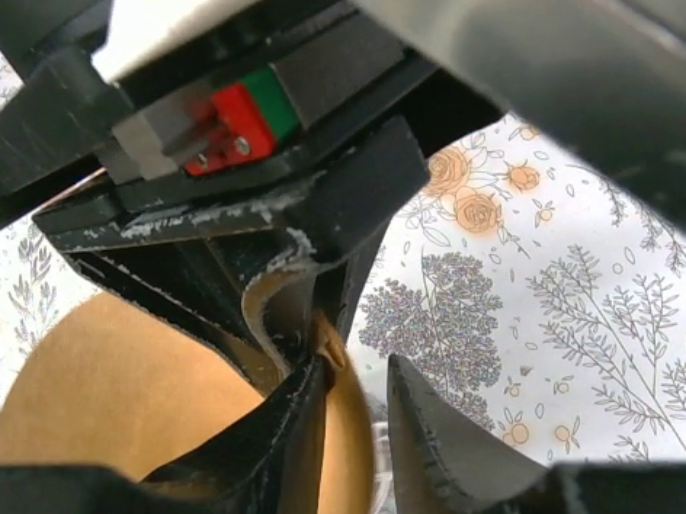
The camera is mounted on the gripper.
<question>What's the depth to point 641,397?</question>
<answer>31.9 cm</answer>
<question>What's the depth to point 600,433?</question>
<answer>31.6 cm</answer>
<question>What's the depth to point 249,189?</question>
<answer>6.9 cm</answer>
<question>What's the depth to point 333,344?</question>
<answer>14.2 cm</answer>
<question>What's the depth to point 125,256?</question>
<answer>12.7 cm</answer>
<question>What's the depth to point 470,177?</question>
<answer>38.3 cm</answer>
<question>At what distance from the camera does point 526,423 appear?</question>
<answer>32.5 cm</answer>
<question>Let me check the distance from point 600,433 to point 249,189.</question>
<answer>31.4 cm</answer>
